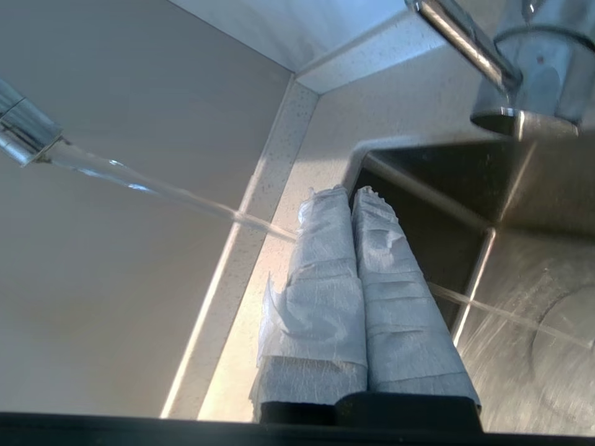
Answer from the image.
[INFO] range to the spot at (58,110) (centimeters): 48
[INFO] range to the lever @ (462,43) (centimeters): 14
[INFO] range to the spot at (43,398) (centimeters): 51
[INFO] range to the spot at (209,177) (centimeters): 55
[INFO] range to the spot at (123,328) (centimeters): 53
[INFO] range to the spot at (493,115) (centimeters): 18
